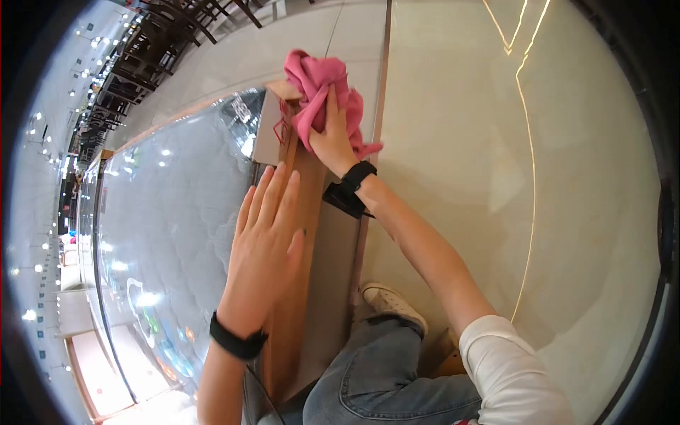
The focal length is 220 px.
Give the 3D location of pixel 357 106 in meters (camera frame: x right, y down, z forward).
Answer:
(0.024, -0.228, 0.366)

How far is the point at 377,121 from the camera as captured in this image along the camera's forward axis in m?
0.680

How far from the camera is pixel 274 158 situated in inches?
11.22

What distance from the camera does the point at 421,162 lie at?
621 millimetres

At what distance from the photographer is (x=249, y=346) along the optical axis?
0.176 m

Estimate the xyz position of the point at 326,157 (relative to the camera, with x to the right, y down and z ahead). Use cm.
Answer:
(-2.7, -9.9, 29.7)

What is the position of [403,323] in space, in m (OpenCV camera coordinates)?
(0.142, 0.234, 0.485)

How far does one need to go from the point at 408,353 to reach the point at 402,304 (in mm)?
250

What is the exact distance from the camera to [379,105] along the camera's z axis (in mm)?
683

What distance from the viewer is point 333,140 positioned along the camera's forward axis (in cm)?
29.1

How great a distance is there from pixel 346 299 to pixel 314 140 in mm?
536

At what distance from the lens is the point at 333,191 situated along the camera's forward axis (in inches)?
12.95

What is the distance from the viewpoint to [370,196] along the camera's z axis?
297mm

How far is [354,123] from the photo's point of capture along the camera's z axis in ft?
1.224

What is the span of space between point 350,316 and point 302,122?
601 mm
